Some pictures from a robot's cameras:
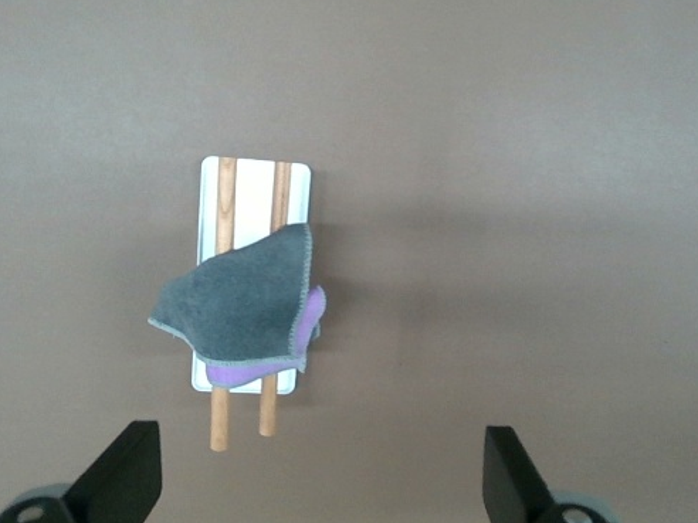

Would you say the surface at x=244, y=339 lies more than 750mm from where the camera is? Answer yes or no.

No

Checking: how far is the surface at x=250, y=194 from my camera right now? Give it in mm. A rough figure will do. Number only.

487

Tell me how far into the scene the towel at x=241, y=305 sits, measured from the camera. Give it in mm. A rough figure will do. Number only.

433

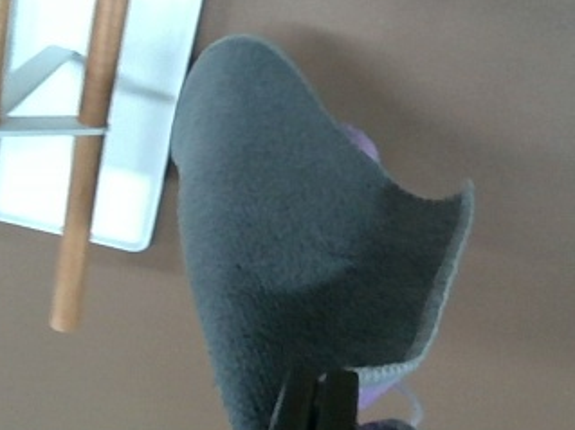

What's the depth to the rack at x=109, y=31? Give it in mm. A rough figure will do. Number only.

320

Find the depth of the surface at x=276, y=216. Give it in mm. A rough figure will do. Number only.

217

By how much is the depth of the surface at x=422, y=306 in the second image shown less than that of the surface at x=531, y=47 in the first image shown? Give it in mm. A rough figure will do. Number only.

366

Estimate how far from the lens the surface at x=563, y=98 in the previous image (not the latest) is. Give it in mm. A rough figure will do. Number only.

571

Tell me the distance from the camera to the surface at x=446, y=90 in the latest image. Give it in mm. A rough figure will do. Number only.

425

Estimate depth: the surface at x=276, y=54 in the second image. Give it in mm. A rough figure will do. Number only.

282

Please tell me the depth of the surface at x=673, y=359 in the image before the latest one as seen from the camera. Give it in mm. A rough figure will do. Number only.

635

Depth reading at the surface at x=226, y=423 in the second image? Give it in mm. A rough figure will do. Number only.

555

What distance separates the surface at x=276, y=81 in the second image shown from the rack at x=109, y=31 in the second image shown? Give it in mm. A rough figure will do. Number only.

98

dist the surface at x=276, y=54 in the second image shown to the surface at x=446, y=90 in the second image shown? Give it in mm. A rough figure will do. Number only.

177

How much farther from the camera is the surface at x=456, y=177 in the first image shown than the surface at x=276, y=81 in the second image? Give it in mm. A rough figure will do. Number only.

306

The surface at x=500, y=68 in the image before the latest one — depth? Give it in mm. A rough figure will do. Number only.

558

